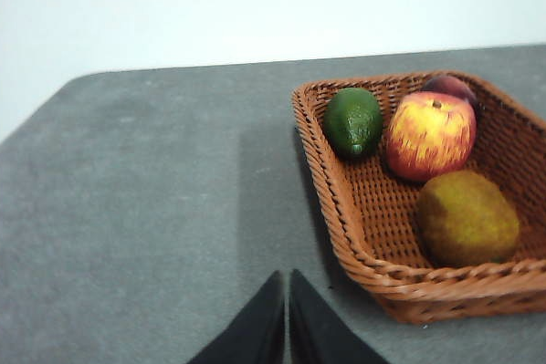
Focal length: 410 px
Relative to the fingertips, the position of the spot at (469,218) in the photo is higher.
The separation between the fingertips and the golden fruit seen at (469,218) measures 168 millimetres.
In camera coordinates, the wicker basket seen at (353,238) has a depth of 221 millimetres.
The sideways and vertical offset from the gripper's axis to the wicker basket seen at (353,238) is 34 millimetres to the right and 34 millimetres down.
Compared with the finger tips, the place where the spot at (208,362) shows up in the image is lower.
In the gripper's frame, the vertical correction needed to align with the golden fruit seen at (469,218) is 37 millimetres down.
